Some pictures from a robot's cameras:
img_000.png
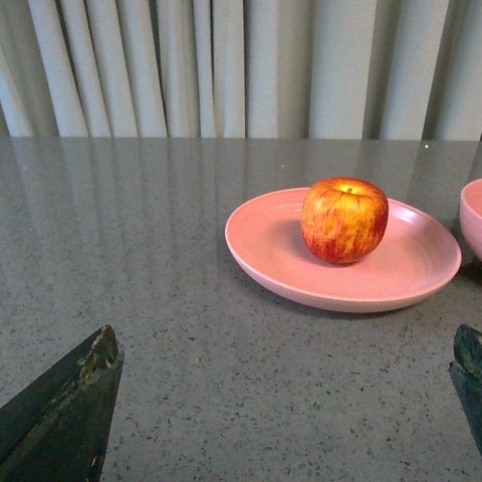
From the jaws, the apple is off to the right as seen in the photo.
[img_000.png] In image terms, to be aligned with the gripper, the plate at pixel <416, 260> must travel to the left.
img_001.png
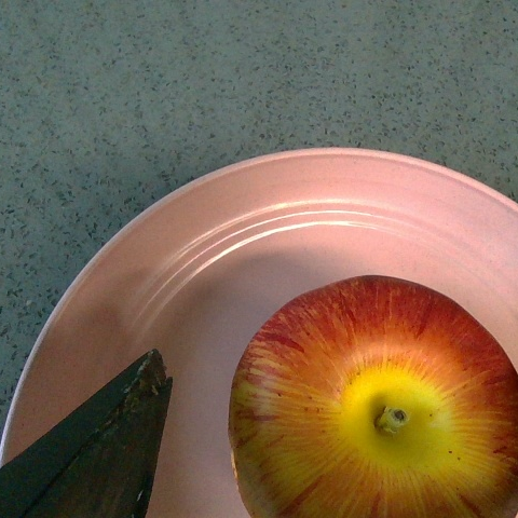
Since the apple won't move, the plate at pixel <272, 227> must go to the right in the image to meet it.
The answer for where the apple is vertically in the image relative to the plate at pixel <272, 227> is down.
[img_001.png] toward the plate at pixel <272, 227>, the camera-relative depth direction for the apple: farther
